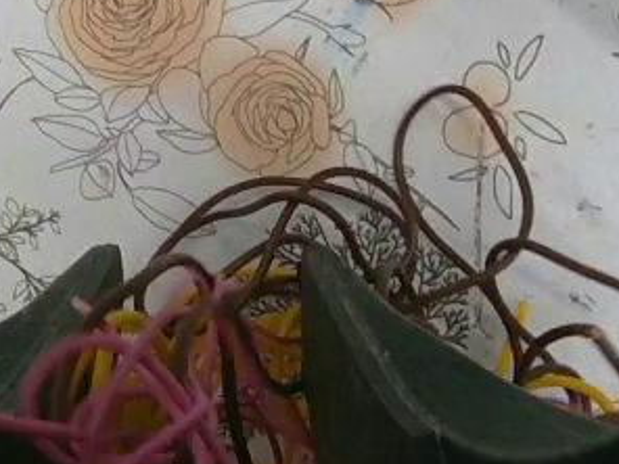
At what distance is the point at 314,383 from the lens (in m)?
0.131

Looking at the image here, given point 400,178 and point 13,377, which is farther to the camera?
point 400,178

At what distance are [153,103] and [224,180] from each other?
0.078 ft

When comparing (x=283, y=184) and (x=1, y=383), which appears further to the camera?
(x=283, y=184)

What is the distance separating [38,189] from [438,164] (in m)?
0.089

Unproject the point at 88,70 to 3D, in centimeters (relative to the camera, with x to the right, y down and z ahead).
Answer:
(-5.0, -3.7, 18.1)

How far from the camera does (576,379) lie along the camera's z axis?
0.168 meters

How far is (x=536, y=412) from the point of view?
8.1cm

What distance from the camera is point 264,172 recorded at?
0.579 ft

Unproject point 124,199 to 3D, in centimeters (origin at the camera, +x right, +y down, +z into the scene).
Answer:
(-4.1, -0.7, 18.1)

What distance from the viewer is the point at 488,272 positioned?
171 millimetres

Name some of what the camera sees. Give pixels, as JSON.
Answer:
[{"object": "cables", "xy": [178, 454]}]

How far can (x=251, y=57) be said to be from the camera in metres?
0.176

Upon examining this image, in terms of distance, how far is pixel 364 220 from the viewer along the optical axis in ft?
0.570

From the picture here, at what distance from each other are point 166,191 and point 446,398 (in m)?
0.108

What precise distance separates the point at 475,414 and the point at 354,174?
9.9 cm

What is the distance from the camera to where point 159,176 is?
0.180m
